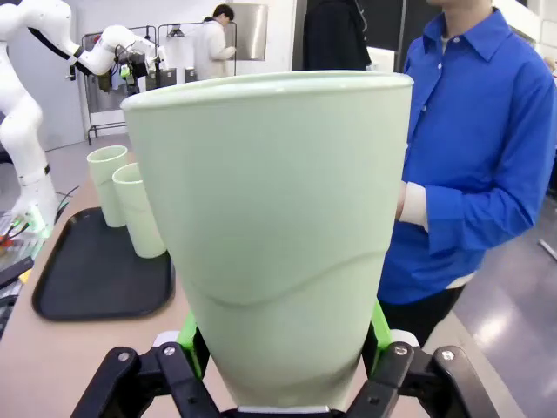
**Tell me which of the spot at 360,46 and the cup at 278,217 sits nearer to the lens.**
cup at 278,217

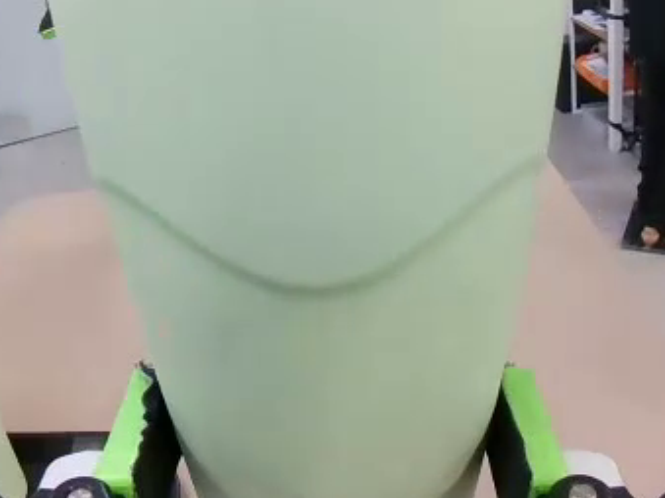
**Tell me which of the spot at 34,232 and the held cup at 318,181 sits nearer to the lens.**
held cup at 318,181

